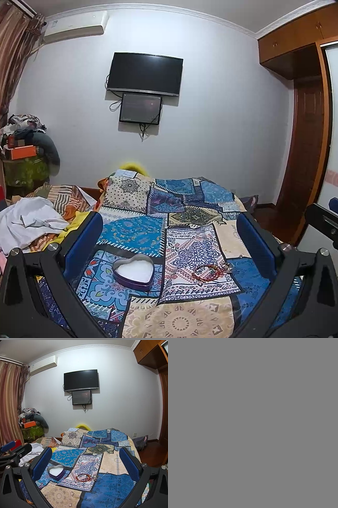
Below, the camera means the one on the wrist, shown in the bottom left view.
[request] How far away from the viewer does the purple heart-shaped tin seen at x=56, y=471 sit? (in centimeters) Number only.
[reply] 35.9
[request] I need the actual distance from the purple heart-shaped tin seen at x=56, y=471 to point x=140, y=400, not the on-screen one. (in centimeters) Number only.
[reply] 190.5
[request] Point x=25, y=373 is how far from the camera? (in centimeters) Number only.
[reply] 153.9
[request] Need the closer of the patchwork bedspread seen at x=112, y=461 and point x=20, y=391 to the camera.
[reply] patchwork bedspread seen at x=112, y=461
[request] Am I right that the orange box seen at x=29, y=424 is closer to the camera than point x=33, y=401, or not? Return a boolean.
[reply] True
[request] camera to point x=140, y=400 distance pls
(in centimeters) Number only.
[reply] 140.3
